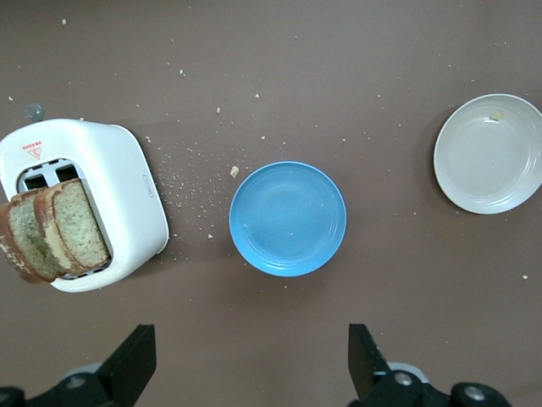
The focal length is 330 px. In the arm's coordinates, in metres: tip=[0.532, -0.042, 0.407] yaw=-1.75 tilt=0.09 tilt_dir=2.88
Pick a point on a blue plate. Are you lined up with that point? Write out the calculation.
Blue plate: pixel (286, 211)
Where the gripper would land: (269, 201)
Error right in the picture ~ 0.030 m
Error up in the picture ~ -0.019 m
Picture right, in the arm's axes = (cos(yaw), sin(yaw)) = (cos(-1.75), sin(-1.75)) = (-0.178, -0.984)
Picture up, in the arm's axes = (-sin(yaw), cos(yaw)) = (0.984, -0.178)
Move = error right * picture right + error up * picture up = 0.030 * (-0.178, -0.984) + (-0.019) * (0.984, -0.178) = (-0.024, -0.026) m
Goal = tip + move = (0.532, -0.042) + (-0.024, -0.026) = (0.508, -0.068) m
Length of the move = sqrt((-0.024)**2 + (-0.026)**2) = 0.035 m
Lined up (within 0.02 m)? 0.035 >= 0.02, so no
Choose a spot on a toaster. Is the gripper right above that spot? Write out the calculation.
Toaster: pixel (47, 153)
Where the gripper would land: (269, 201)
Error right in the picture ~ -0.265 m
Error up in the picture ~ 0.090 m
Picture right, in the arm's axes = (cos(yaw), sin(yaw)) = (cos(-1.75), sin(-1.75)) = (-0.178, -0.984)
Picture up, in the arm's axes = (-sin(yaw), cos(yaw)) = (0.984, -0.178)
Move = error right * picture right + error up * picture up = -0.265 * (-0.178, -0.984) + 0.090 * (0.984, -0.178) = (0.136, 0.245) m
Goal = tip + move = (0.532, -0.042) + (0.136, 0.245) = (0.668, 0.203) m
Length of the move = sqrt(0.136**2 + 0.245**2) = 0.280 m
Lined up (within 0.02 m)? 0.280 >= 0.02, so no
